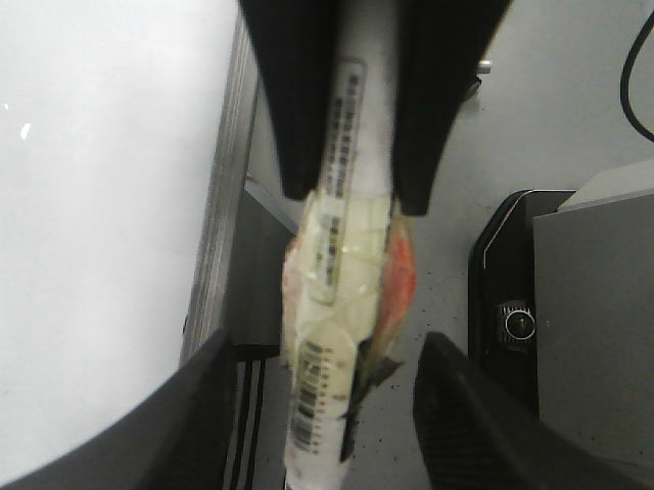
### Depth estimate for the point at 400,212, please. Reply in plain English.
Measured from the camera, the point at 400,212 is 3.5in away.

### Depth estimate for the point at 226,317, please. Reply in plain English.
Measured from the camera, the point at 226,317 is 11.0in away.

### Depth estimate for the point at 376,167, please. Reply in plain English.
Measured from the camera, the point at 376,167 is 3.3in away.

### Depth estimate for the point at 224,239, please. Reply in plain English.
Measured from the camera, the point at 224,239 is 10.9in away.

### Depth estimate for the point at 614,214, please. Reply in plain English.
Measured from the camera, the point at 614,214 is 25.6in away.

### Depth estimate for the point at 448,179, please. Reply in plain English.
Measured from the camera, the point at 448,179 is 43.5in away.

